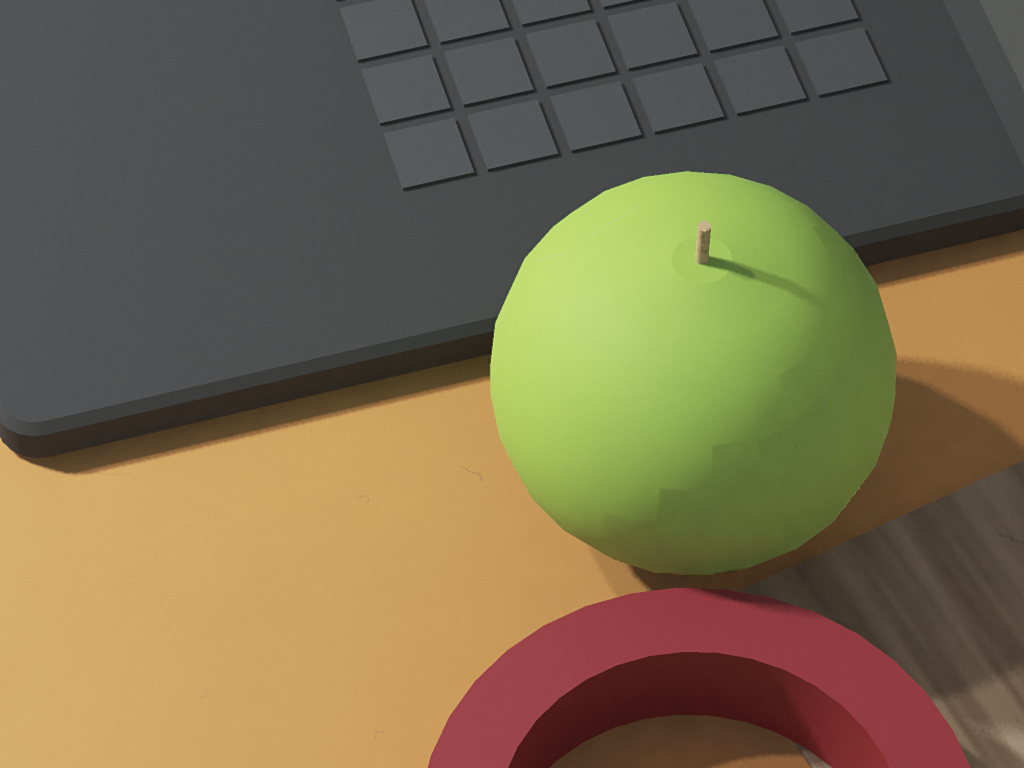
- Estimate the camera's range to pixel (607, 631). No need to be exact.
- About 65 cm.
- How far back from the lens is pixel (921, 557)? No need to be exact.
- About 69 cm.
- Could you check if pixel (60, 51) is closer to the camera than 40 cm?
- Nope.
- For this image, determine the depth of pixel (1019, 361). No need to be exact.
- About 72 cm.
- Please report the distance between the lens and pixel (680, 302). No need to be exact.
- About 64 cm.
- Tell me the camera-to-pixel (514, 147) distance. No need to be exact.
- About 74 cm.
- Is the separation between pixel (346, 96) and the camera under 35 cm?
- Nope.
